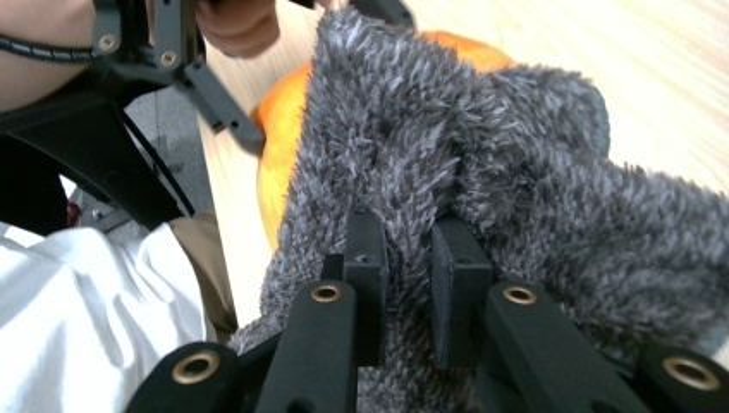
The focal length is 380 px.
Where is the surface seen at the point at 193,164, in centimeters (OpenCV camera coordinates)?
(-62.8, -15.4, 137.0)

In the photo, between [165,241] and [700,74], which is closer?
[700,74]

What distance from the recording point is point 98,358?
0.852 feet

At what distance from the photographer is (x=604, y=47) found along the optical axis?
242mm

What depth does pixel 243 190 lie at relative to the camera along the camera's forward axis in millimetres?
268

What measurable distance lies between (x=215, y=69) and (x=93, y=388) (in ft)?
0.910

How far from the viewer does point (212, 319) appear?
327 mm

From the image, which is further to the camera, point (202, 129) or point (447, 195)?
point (202, 129)

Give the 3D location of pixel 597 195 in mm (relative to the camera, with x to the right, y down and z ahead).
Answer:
(55, -3, 87)

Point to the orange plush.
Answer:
[281, 147]

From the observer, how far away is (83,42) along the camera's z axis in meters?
0.275

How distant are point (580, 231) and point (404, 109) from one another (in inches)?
2.00

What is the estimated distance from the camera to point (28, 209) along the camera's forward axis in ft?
3.156

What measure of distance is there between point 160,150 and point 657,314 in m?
1.650

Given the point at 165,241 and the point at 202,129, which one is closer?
the point at 202,129

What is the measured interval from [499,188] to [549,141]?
0.063ft

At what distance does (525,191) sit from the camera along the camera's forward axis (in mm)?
89

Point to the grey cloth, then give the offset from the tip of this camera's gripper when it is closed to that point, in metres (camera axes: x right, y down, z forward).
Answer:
[516,172], offset (0.027, -0.014, -0.024)

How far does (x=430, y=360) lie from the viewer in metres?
0.090
